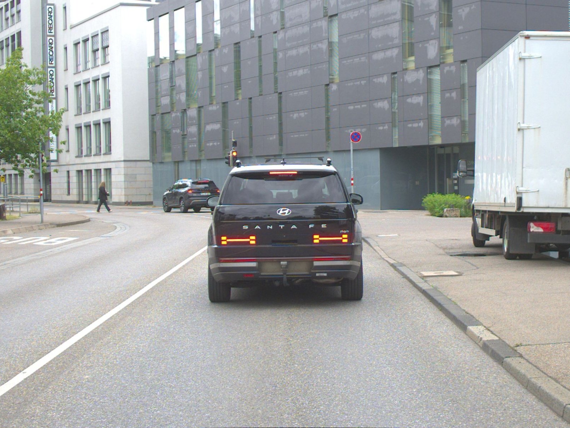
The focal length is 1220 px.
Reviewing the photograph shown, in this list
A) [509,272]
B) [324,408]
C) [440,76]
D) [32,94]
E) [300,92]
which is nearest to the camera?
[324,408]

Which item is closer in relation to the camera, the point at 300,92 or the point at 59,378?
the point at 59,378

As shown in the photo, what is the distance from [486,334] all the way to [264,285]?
3668 millimetres

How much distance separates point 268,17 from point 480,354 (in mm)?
56830

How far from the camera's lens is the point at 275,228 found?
540 inches

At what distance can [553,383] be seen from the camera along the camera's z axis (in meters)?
8.60

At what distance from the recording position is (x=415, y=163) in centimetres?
5498

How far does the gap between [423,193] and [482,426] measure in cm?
4786

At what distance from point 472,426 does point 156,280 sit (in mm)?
11243

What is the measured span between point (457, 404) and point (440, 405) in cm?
13

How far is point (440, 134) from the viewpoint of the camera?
50485 millimetres

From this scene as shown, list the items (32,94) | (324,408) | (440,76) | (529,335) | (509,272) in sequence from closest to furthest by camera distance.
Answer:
(324,408) < (529,335) < (509,272) < (32,94) < (440,76)

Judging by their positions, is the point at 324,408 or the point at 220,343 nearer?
the point at 324,408

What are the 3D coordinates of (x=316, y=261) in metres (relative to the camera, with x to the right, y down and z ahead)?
(0.36, 0.53, 13.68)

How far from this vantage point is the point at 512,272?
17622 millimetres

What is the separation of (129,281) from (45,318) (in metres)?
4.59

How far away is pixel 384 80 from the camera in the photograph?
179 ft

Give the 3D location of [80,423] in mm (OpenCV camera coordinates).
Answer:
(-1302, 1319, 7772)

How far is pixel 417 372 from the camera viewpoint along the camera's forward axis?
967 cm

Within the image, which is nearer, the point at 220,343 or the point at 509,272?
the point at 220,343

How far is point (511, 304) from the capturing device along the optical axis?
44.3ft

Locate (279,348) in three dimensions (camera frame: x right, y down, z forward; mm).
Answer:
(-54, 1216, 11151)

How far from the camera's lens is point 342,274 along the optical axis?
13.7 metres
